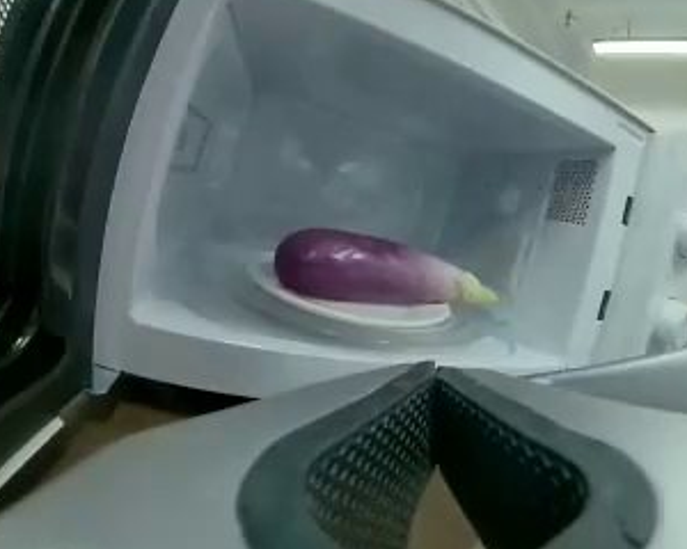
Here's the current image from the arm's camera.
**Question:** Would you say the eggplant at [362, 271] sits under 50 centimetres away from the camera? Write 1 for yes and 0 for no.
**Answer:** 1

**Question:** Would you say the spot at pixel [335, 325] sits under 39 centimetres away from the camera? Write 1 for yes and 0 for no.
**Answer:** 1

**Question:** Would you say the spot at pixel [273, 104] sits under 20 centimetres away from the camera? Write 1 for yes and 0 for no.
**Answer:** 0

**Question:** Would you say the white plate at [324, 309] sits under 10 centimetres away from the camera? Write 1 for yes and 0 for no.
**Answer:** 0

